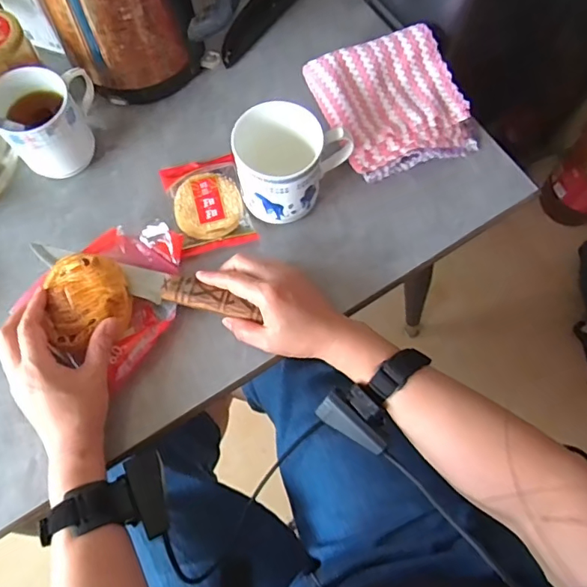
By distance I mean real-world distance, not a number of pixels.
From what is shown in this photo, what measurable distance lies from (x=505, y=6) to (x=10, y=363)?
105.1 centimetres

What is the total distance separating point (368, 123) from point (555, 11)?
1.988 feet

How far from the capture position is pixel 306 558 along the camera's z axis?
1.785 ft

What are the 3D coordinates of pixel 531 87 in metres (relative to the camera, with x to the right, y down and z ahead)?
(0.500, -0.432, 1.027)

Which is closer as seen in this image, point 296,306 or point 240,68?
point 296,306

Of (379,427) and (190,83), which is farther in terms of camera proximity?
(190,83)

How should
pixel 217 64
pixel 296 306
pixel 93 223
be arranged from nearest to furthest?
pixel 296 306, pixel 93 223, pixel 217 64

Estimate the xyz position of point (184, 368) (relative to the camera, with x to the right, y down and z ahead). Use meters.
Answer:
(-0.108, 0.075, 0.487)

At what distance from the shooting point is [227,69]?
1.962ft

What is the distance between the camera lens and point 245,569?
1.680 feet

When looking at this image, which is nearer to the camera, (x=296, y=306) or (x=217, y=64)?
(x=296, y=306)

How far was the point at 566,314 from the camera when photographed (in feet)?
3.705

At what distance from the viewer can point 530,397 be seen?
114.4 cm

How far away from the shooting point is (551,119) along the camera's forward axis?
1062mm

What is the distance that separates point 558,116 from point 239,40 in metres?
0.780

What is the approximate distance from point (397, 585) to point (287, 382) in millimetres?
263

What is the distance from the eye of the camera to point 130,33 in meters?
0.494

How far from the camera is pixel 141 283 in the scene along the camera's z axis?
492 millimetres

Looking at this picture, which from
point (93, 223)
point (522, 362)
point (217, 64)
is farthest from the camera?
point (522, 362)

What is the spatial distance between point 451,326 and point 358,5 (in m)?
0.787

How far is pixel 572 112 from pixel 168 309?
3.258ft

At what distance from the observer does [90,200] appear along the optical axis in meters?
0.545

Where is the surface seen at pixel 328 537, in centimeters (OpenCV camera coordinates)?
(3.8, 26.3, 53.0)
